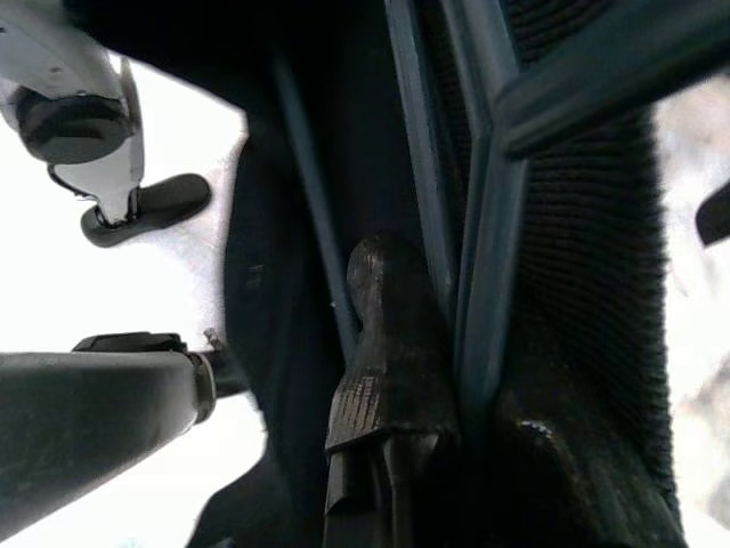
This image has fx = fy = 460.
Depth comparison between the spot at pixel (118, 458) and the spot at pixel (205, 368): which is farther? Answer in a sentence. The spot at pixel (205, 368), it's more distant.
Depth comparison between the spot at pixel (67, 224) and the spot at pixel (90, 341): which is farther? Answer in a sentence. The spot at pixel (67, 224), it's more distant.
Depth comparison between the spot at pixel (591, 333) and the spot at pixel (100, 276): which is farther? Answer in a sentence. The spot at pixel (100, 276), it's more distant.
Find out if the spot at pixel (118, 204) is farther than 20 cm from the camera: Yes.
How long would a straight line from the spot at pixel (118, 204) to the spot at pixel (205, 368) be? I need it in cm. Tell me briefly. 31.3 cm or so.
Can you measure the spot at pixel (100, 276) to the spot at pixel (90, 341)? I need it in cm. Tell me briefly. Just about 35.0 cm.
